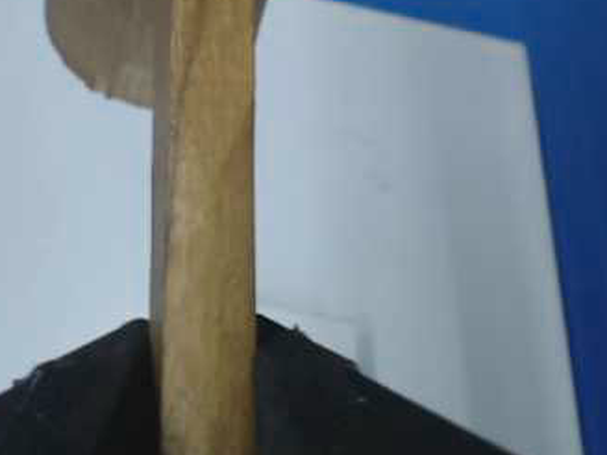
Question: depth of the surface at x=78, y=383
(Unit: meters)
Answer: The depth is 0.110 m.

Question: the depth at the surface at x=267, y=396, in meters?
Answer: Roughly 0.115 m from the viewpoint.

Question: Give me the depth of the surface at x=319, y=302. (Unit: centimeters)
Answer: It's roughly 36.1 cm from the lens.

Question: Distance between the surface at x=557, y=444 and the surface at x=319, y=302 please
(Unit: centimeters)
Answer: Around 8.3 cm.

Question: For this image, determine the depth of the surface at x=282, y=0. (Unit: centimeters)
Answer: 42.4 cm or so.

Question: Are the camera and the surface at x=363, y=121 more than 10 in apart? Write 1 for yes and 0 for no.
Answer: 1

